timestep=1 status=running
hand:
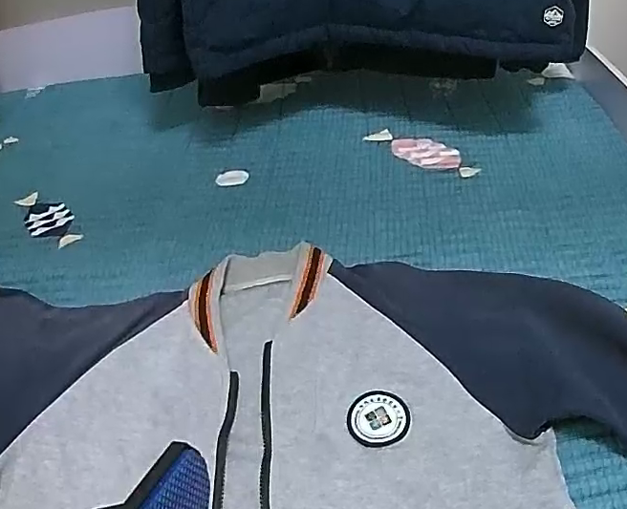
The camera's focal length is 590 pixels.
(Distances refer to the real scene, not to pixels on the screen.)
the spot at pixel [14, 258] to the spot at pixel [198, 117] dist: 14.6 inches.
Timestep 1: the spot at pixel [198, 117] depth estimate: 35.4 inches.
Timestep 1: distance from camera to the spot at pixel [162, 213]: 27.7 inches.
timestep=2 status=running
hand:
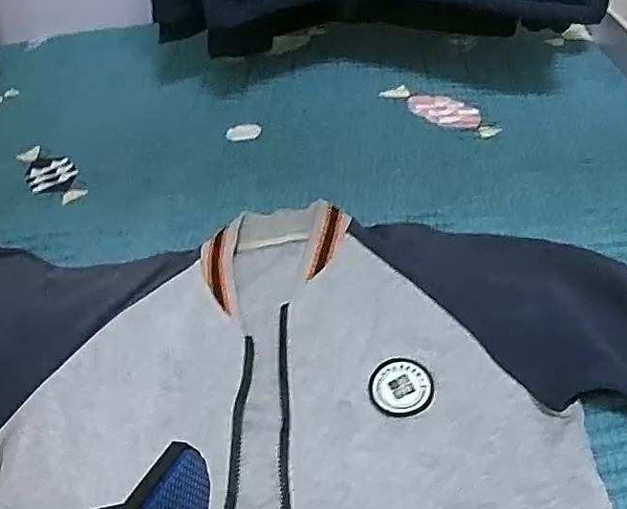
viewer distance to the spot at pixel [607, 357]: 16.2 inches.
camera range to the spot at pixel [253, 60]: 34.1 inches.
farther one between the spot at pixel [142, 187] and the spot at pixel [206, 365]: The spot at pixel [142, 187].
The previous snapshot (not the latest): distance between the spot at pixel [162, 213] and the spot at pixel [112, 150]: 8.6 inches.
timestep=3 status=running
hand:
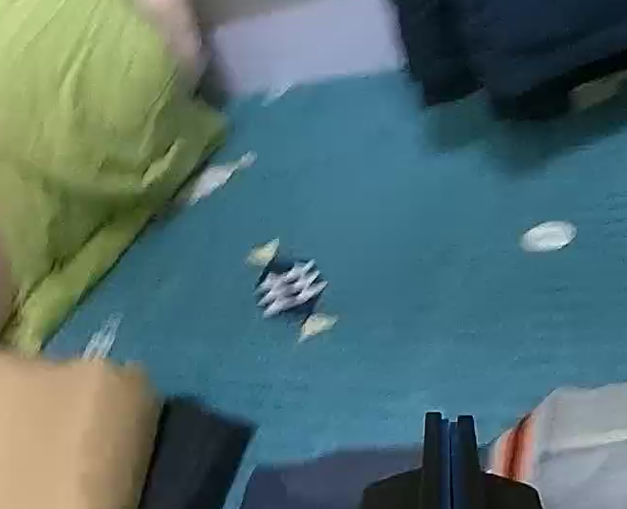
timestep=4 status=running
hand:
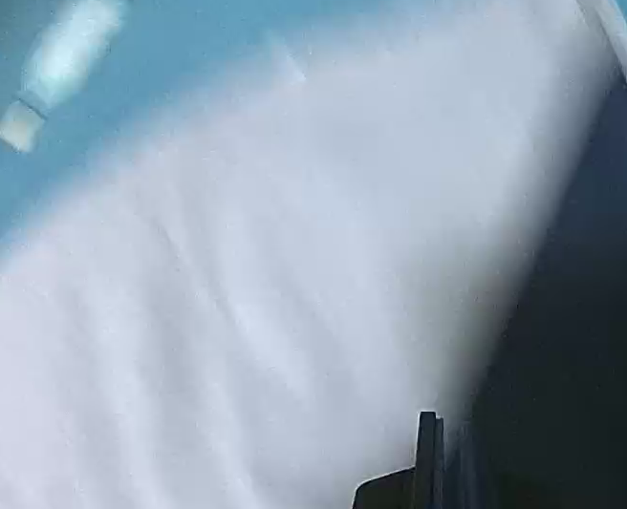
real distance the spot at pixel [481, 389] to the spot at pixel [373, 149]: 4.1 inches.
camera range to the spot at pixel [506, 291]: 7.7 inches.
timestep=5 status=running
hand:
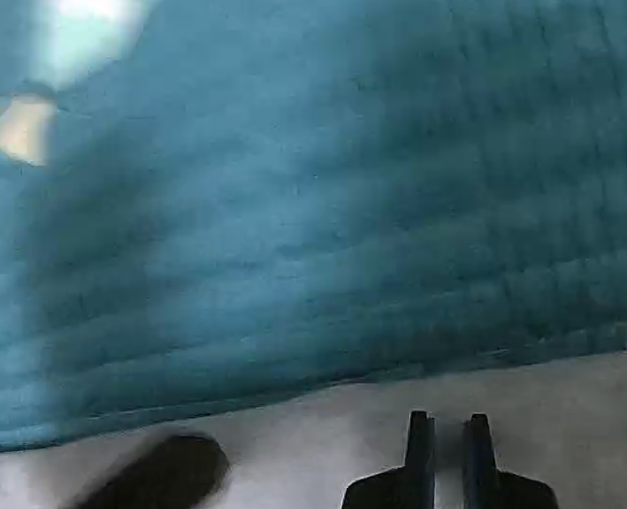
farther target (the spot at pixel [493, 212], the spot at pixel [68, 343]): The spot at pixel [68, 343].
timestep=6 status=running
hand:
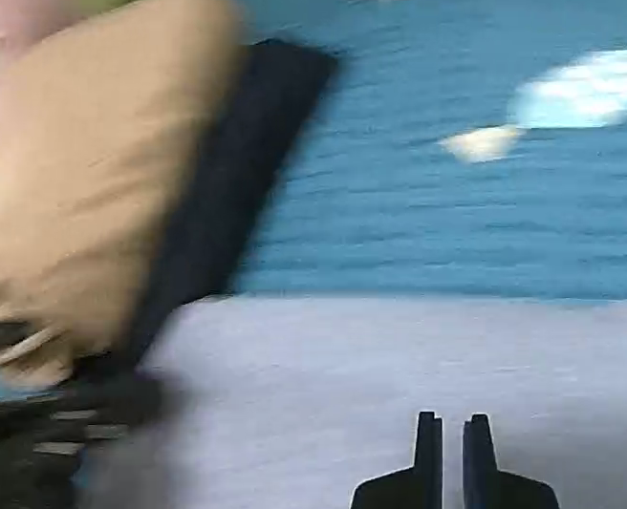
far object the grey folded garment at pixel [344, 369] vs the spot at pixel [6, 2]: The spot at pixel [6, 2].
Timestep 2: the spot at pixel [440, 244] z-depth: 21.1 inches.
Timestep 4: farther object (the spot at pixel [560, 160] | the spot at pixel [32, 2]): The spot at pixel [32, 2].
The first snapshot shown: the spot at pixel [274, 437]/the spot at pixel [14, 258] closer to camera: The spot at pixel [274, 437].
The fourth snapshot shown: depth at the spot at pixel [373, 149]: 9.3 inches.
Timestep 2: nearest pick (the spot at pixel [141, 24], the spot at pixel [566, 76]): The spot at pixel [566, 76].
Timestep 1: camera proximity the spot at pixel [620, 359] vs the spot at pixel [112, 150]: The spot at pixel [620, 359].
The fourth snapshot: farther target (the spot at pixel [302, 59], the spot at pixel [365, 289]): The spot at pixel [302, 59].
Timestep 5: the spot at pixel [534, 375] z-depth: 4.6 inches.
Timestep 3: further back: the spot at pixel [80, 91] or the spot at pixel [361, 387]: The spot at pixel [80, 91].
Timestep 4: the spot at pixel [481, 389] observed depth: 7.4 inches.
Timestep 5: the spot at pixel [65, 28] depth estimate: 6.5 inches.
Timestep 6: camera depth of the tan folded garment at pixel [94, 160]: 14.2 inches.
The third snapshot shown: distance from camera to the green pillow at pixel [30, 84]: 26.0 inches.
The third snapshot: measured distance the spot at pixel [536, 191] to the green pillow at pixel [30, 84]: 24.0 inches.
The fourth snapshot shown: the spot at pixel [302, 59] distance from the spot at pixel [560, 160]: 5.2 inches.
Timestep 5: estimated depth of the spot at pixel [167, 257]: 5.9 inches.
